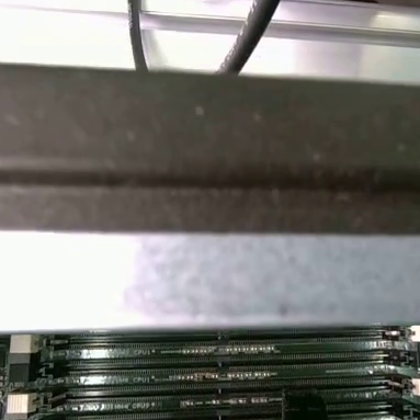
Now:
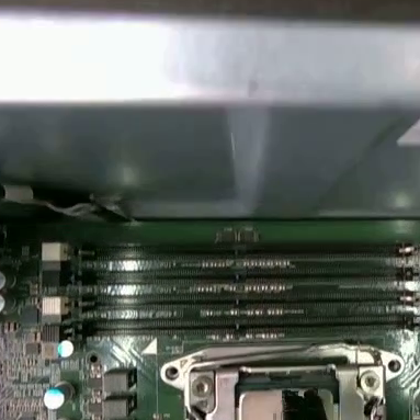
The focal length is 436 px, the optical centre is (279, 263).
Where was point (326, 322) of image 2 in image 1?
hidden
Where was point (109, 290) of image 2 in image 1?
[81, 380]
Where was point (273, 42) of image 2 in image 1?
[305, 256]
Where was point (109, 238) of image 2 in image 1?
hidden
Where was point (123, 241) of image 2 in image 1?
hidden
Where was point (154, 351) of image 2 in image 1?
out of view
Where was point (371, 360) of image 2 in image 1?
out of view
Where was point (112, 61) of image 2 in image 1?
[121, 284]
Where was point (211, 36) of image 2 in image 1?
[235, 252]
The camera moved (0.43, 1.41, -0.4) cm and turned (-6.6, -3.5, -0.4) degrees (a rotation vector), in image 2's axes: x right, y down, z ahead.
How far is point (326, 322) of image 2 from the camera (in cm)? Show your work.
In image 1: hidden, so can't triangulate
Estimated depth ≈ 18.6 cm
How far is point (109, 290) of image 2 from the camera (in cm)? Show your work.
In image 1: (81, 380)
Lens distortion: small
Corrected for the turn = (81, 380) rotated by (6.6, 3.5, 0.4) degrees = (116, 324)
Disparity in y = 324 − 290 = 34 px
Pixels from centre = 324 − 263 = 61 px
Depth = (focal length × move down − pixels from centre × move ahead) / disparity = (436 × 1.41 − 61 × (-0.4)) / 34 = (614.76 − (-24.4)) / 34 = 639.16 / 34 = 18.8 cm
